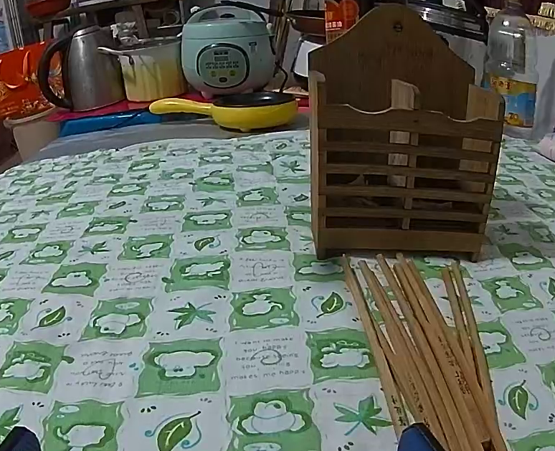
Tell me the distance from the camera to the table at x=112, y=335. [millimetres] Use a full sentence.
The table at x=112, y=335 appears at a camera distance of 252 mm.
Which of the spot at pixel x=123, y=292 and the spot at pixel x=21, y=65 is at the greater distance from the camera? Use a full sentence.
Seen from the camera, of the spot at pixel x=123, y=292 and the spot at pixel x=21, y=65 the further one is the spot at pixel x=21, y=65.
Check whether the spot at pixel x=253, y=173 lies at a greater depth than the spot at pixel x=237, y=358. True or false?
true
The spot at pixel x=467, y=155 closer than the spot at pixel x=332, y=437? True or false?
false
